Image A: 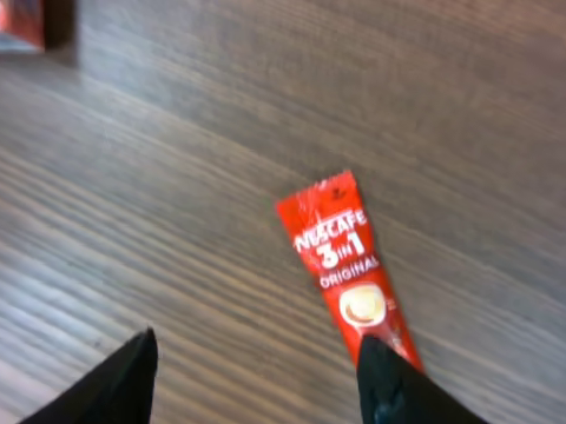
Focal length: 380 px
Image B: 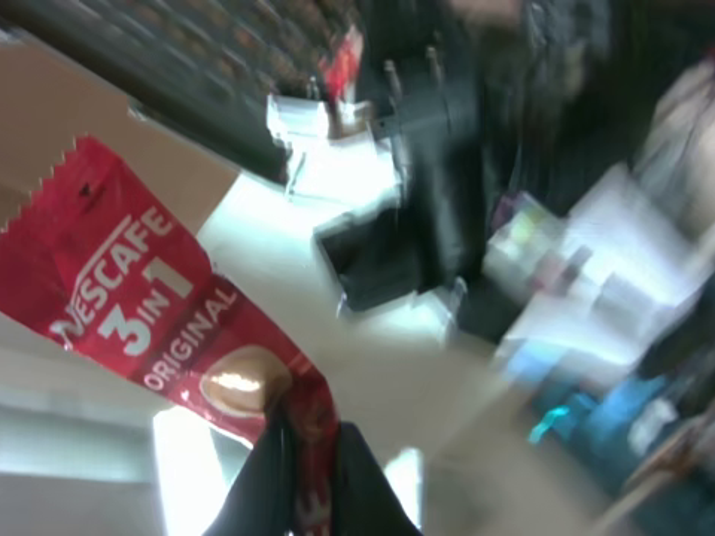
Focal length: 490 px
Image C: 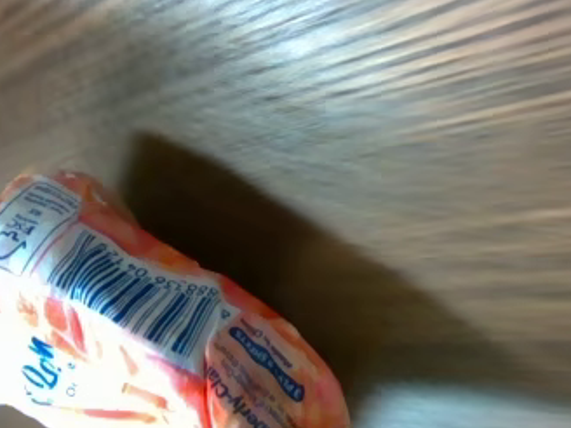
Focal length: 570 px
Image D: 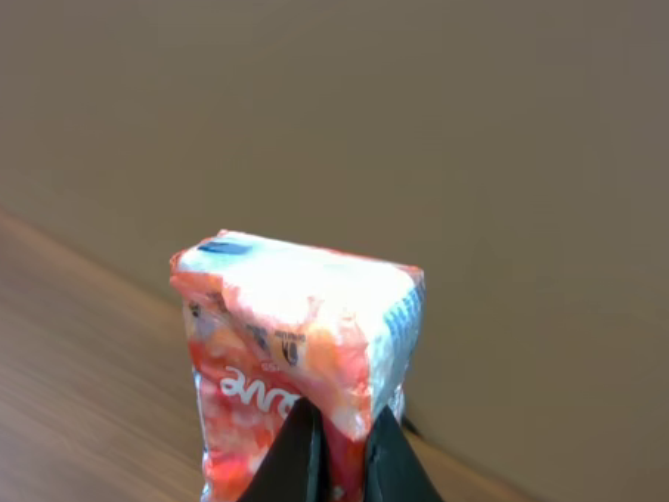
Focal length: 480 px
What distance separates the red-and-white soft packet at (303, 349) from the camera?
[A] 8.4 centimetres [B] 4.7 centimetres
[A]
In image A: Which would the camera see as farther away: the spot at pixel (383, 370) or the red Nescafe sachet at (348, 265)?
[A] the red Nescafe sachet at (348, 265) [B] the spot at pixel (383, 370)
[A]
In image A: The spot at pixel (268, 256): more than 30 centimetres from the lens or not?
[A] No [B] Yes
[A]
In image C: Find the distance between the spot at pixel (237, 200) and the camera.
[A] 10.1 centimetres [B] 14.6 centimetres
[A]
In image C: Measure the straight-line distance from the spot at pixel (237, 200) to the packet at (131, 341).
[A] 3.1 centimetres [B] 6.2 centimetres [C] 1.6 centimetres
[A]
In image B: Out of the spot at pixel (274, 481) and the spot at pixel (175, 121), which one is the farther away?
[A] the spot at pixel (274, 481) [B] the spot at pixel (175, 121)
[B]
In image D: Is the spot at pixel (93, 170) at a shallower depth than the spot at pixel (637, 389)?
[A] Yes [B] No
[B]
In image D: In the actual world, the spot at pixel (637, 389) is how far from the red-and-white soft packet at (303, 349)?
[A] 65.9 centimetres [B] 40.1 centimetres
[B]
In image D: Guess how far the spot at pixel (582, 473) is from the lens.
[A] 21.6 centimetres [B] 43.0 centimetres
[B]
